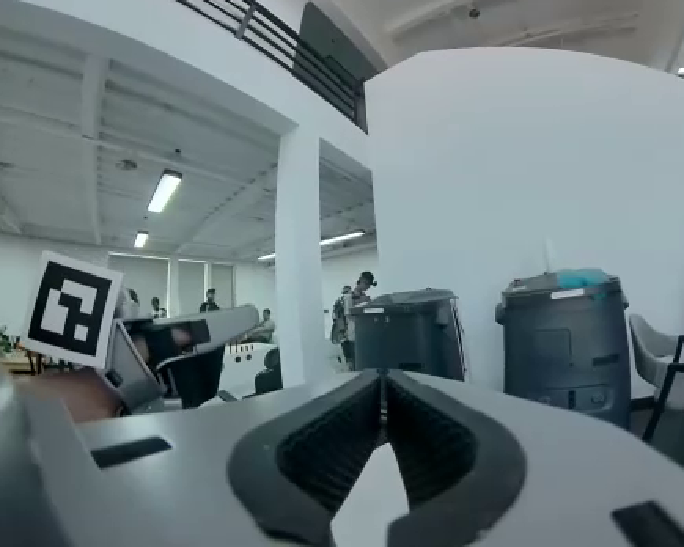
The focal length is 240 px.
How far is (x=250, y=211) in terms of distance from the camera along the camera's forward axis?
3796 mm

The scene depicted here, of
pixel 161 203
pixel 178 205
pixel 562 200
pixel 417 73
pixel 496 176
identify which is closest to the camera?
pixel 562 200

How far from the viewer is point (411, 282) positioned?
2.011 meters

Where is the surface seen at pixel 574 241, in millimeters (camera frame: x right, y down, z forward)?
(1578, -190, 1160)

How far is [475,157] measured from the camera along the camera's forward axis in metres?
1.614

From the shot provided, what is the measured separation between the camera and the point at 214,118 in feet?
5.815

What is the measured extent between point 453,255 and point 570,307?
3.661 ft

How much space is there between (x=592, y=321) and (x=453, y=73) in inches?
96.52

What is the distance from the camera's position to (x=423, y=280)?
1932 millimetres

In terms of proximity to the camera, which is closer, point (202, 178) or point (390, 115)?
point (390, 115)

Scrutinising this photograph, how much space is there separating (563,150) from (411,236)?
144.1 cm

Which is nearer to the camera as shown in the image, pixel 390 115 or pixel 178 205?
pixel 390 115

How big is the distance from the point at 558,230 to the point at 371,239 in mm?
3974

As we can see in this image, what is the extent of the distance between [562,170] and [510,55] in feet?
4.282

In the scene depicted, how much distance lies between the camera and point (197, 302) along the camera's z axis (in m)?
5.785

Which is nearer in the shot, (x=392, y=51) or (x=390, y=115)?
(x=390, y=115)

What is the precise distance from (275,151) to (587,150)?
2.821 metres

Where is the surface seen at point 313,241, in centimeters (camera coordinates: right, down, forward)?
(-19.5, -21.8, 161.8)

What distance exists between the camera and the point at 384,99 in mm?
2253

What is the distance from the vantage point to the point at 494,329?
1.543 m

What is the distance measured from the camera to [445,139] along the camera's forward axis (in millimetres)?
1785

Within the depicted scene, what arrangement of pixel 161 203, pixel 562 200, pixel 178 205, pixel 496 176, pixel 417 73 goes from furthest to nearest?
pixel 178 205
pixel 161 203
pixel 417 73
pixel 496 176
pixel 562 200

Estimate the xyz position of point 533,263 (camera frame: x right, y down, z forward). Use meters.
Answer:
(1.348, -0.049, 1.358)
